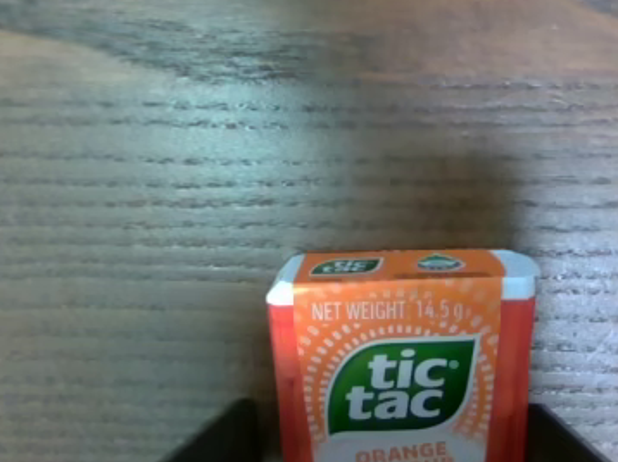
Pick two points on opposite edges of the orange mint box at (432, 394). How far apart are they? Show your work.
Actual span ≈ 3.5 cm
Edge pixels: (278, 394), (527, 394)
Span in pixels = 527 - 278 = 249 px
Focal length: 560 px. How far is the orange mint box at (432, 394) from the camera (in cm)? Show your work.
Depth = focal length * actual span / span in pixels = 560 * 3.5 / 249 = 7.9 cm
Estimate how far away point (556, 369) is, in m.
0.097
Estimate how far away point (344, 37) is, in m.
0.085
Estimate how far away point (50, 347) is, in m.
0.096
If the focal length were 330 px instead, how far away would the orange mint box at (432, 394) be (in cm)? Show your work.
Depth = focal length * actual span / span in pixels = 330 * 3.5 / 249 = 4.6 cm
